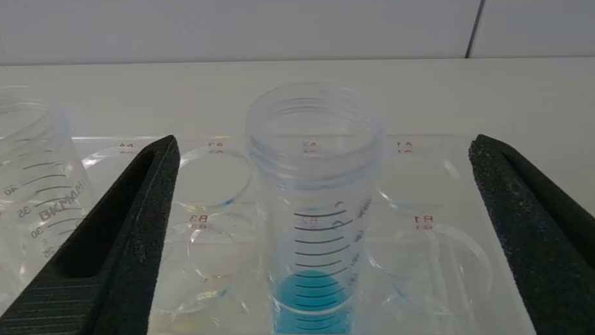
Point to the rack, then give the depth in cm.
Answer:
(454, 321), 19.0 cm

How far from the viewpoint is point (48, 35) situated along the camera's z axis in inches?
13.08

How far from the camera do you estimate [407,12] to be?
318 mm

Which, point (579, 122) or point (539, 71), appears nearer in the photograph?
point (579, 122)

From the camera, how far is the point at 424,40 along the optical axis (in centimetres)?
33.4

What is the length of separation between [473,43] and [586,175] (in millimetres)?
139

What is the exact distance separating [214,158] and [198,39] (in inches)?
4.81

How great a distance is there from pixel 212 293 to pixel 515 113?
0.777 ft

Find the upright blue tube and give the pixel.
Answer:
(313, 235)

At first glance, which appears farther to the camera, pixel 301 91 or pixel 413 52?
pixel 413 52

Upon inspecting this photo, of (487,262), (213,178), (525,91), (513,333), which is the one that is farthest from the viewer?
(525,91)

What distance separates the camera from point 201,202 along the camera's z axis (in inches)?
9.41

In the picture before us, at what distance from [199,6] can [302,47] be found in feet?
0.282

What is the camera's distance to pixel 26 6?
12.38 inches

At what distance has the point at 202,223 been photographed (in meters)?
0.228

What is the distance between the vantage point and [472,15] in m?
0.319

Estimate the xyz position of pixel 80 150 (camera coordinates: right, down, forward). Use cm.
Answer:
(-14.2, -1.1, 27.2)

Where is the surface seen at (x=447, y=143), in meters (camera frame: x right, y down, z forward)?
(0.097, -0.015, 0.272)

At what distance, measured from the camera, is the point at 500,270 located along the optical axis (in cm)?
20.8
